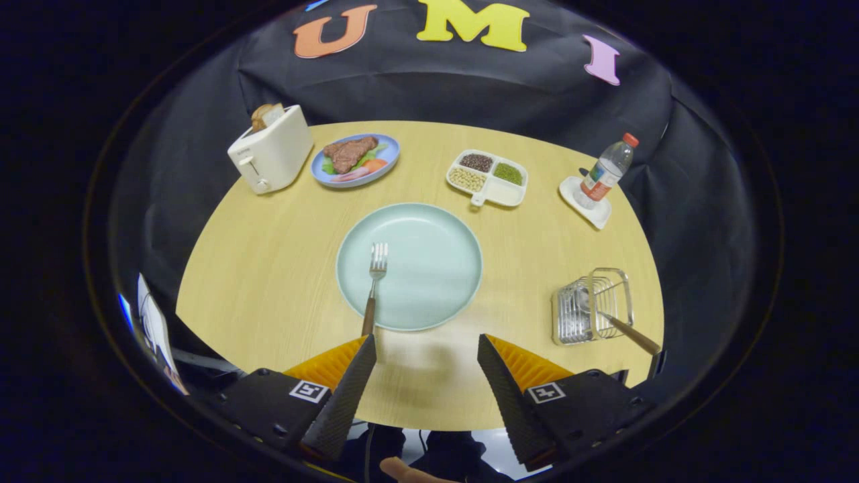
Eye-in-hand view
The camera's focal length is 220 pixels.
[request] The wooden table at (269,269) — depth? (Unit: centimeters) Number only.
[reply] 29.3
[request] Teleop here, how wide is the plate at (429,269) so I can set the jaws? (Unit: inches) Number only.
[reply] 8.2
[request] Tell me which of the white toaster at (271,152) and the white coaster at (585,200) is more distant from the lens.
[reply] white coaster
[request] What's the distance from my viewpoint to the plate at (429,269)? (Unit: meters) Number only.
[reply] 0.312
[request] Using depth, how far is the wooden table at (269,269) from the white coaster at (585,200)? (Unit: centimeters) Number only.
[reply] 65.0
